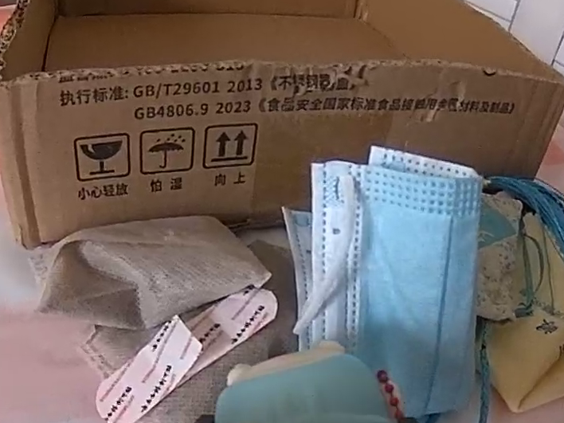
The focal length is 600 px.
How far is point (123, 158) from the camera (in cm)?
21.2
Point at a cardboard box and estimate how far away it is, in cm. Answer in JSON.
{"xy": [158, 75], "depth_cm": 19.1}
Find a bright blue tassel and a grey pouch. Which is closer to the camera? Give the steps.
Bright blue tassel: at (557, 212), depth: about 26.8 cm
Grey pouch: at (137, 273), depth: about 19.2 cm
Comparison: 19.2 < 26.8
Answer: grey pouch
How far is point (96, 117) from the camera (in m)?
0.20
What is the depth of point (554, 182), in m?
0.33
